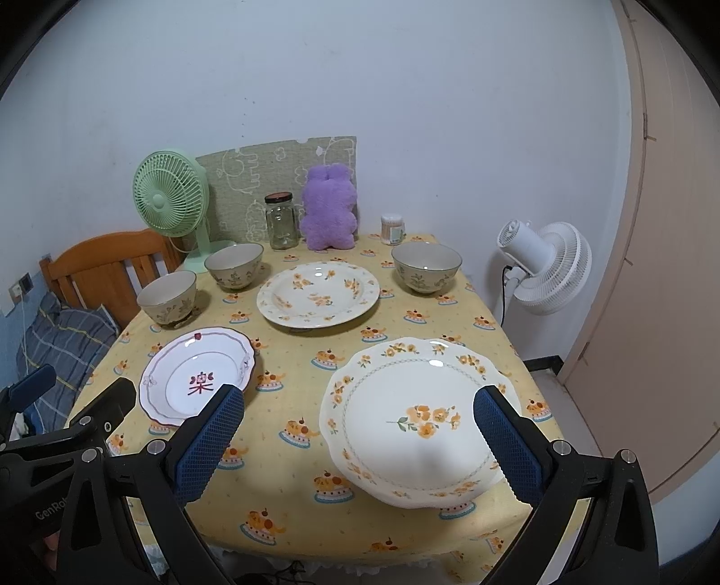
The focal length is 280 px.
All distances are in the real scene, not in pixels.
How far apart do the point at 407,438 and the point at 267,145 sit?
71.5 cm

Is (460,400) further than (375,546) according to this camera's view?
Yes

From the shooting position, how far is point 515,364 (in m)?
0.34

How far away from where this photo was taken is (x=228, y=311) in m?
0.46

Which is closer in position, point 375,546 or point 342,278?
point 375,546

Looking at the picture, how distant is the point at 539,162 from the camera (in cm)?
63.4

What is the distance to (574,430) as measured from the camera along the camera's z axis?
0.87 m

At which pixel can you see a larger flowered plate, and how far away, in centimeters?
(318, 294), 49.0 centimeters

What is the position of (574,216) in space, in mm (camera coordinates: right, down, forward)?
(777, -330, 730)

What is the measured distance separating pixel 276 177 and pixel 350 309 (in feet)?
1.58

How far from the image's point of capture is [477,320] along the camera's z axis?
42.5 cm

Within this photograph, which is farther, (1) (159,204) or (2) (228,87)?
(2) (228,87)

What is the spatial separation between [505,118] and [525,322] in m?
0.80

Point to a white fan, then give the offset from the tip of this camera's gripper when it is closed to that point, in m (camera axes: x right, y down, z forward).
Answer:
[547,265], offset (0.499, -0.150, 0.474)

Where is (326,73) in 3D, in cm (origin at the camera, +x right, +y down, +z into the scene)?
(-8.0, -58.7, 50.2)

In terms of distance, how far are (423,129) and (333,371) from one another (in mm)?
636

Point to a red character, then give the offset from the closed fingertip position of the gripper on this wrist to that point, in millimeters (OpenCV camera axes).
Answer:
(201, 378), offset (-212, 58, 194)

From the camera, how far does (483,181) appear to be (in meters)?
0.68

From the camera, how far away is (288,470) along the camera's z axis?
232mm

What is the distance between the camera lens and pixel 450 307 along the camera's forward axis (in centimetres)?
45.5
